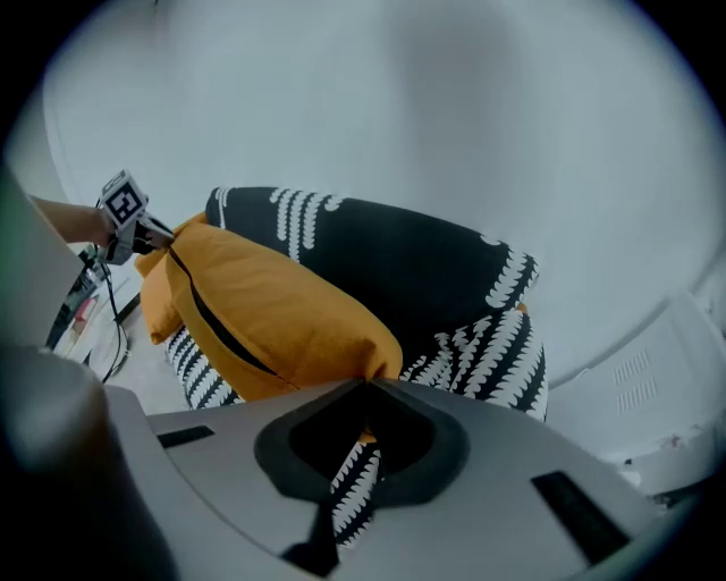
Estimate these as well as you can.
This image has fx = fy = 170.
Prompt: Is point (x=372, y=198) less than 60 cm away from where the picture was taken? Write 1 for yes and 0 for no.
Response: 1

Prompt: How much is the distance from point (x=322, y=250) to point (x=373, y=241) in centimetres?
Response: 16.7 cm

Prompt: distance from point (x=473, y=163) to point (x=372, y=198) in centimetres?
Response: 23.8 cm

Prompt: Find the distance between point (x=322, y=250) and the camera. Give it in centimetres.
Response: 47.8 cm

